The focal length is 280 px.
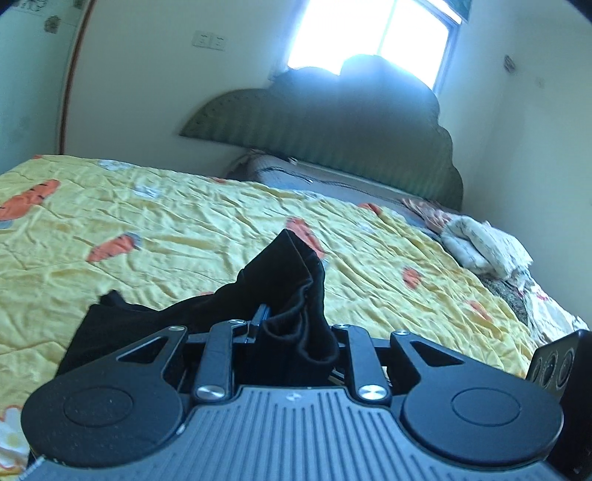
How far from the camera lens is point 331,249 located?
0.58 m

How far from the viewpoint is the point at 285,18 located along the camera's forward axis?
3.645ft

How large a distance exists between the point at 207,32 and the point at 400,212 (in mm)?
1368

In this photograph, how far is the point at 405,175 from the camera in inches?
68.52

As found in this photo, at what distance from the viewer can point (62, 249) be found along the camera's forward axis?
0.30m

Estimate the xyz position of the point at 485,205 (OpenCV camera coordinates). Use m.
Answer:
(1.579, -0.343, 1.838)

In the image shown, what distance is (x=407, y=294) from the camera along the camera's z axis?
516 mm

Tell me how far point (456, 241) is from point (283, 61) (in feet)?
4.05

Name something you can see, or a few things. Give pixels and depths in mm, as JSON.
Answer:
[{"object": "white crumpled cloth", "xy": [481, 248], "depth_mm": 869}, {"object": "green headboard", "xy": [333, 140], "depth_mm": 1503}, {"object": "yellow bedspread", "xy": [184, 229], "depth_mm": 470}]

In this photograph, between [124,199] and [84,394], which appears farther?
[124,199]

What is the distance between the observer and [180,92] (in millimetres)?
1198

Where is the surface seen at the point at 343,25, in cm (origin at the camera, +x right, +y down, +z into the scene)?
(29.7, -130.5, 121.1)

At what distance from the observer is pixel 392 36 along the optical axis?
1.28 metres

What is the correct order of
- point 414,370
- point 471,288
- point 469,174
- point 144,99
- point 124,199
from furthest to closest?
point 469,174 → point 144,99 → point 471,288 → point 124,199 → point 414,370

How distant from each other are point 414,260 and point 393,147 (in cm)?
120.9

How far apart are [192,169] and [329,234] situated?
42.58 inches

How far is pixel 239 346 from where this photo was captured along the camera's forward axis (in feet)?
0.30
